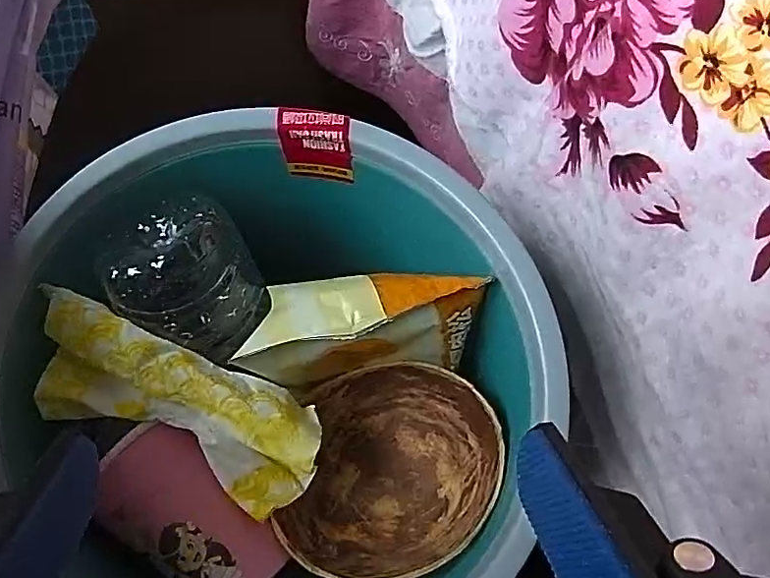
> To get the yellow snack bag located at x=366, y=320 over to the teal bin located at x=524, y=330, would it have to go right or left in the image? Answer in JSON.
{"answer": "right"}
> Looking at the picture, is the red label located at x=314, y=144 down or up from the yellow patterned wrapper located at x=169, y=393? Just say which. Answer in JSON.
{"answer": "up"}
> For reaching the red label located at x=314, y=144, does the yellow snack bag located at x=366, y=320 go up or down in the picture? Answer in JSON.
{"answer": "up"}
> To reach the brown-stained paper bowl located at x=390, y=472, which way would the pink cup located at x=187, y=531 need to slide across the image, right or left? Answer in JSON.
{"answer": "right"}
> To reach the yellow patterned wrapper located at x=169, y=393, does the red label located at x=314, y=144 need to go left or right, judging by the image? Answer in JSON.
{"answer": "left"}
